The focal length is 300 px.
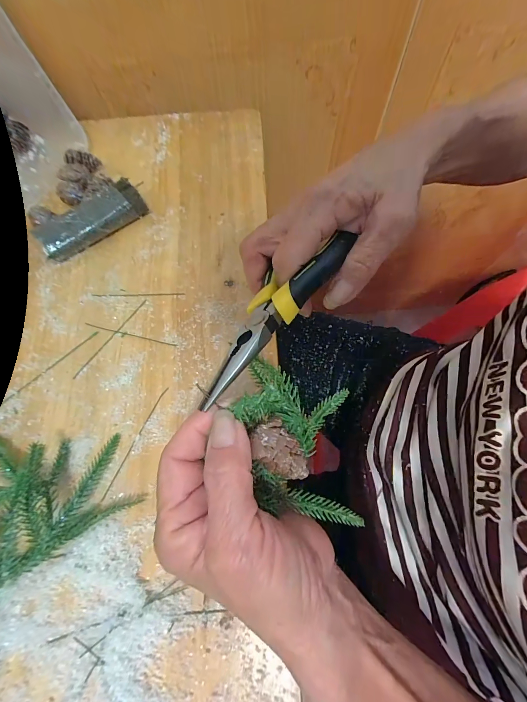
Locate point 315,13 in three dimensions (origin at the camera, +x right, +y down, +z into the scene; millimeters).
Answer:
(59, -383, 341)

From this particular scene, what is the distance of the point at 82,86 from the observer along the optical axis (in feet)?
1.26

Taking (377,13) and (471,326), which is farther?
(471,326)

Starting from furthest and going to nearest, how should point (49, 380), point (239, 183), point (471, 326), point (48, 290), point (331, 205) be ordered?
point (471, 326)
point (239, 183)
point (48, 290)
point (49, 380)
point (331, 205)

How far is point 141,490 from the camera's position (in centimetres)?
22.4

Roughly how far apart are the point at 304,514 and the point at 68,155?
1.347ft

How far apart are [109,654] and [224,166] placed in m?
0.43

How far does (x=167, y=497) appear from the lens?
0.472 ft

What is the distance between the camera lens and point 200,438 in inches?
5.99

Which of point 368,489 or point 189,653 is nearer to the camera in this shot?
point 189,653

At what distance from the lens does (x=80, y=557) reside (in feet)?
0.68

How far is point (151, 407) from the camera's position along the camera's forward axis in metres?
0.25

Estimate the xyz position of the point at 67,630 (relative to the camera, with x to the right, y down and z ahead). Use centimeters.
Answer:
(-12.7, 18.2, 19.5)

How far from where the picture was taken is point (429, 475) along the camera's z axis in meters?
0.25

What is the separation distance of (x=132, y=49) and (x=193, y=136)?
123 millimetres

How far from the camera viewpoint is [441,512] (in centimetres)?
23.5

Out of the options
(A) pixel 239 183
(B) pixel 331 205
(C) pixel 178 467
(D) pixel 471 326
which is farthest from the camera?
(D) pixel 471 326

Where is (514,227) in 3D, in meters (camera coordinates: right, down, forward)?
(0.705, -0.346, 0.842)

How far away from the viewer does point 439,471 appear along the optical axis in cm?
24.8

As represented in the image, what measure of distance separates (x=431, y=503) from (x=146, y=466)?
228 millimetres

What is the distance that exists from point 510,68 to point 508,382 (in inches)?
19.01

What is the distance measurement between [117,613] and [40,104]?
454 mm
